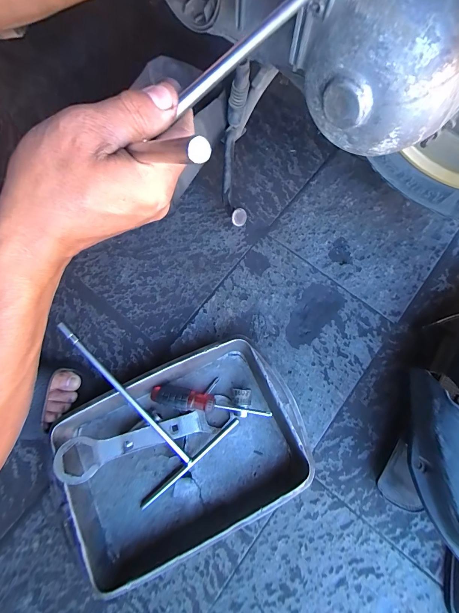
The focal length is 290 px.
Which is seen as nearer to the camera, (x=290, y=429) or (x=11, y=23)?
(x=11, y=23)

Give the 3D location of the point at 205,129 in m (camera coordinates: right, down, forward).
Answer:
(-0.045, -0.333, 0.549)

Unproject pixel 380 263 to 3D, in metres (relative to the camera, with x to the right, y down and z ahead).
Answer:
(0.290, -0.083, 0.560)

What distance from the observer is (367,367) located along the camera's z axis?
1.666 ft

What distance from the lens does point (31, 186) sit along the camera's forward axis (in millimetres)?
155

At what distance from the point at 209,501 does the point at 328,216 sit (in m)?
0.547

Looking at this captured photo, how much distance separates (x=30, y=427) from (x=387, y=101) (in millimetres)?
607

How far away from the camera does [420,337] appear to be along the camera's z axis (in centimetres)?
51.5

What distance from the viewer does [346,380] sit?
0.501 m

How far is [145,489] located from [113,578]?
106 mm

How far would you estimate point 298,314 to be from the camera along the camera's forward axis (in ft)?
1.744

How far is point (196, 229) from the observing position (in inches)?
22.58

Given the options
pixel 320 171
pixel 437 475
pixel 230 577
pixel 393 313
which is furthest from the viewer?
pixel 320 171

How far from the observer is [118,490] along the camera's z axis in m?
0.448

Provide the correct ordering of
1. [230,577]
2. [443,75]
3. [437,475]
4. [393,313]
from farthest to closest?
[393,313], [230,577], [437,475], [443,75]

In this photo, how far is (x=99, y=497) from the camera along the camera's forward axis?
1.441 feet

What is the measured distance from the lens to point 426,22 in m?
0.226

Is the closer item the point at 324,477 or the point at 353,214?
the point at 324,477

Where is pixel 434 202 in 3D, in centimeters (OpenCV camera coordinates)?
(34.2, -17.3, 48.8)

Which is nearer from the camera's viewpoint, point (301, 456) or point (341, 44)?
point (341, 44)

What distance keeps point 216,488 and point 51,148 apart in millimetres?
472

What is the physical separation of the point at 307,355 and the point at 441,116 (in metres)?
0.359

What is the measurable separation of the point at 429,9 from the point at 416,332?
17.34 inches
